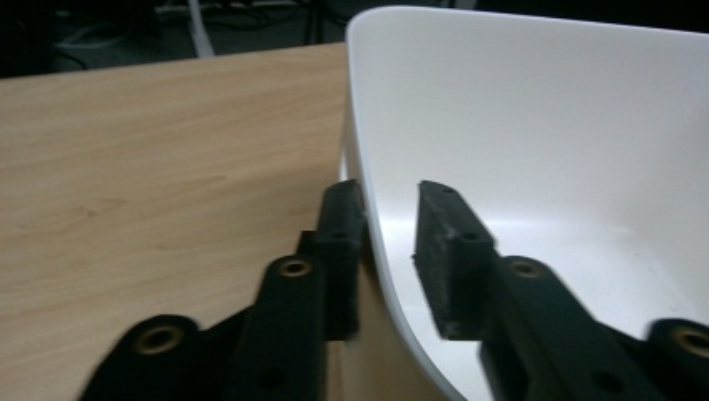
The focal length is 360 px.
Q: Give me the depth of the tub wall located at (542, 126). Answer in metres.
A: 0.236 m
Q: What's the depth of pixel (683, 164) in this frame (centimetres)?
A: 24.0 cm
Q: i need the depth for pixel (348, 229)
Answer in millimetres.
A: 82 mm
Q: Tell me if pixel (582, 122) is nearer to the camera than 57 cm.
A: yes
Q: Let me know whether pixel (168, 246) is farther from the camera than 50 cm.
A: no
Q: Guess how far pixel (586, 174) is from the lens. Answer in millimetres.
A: 260 mm
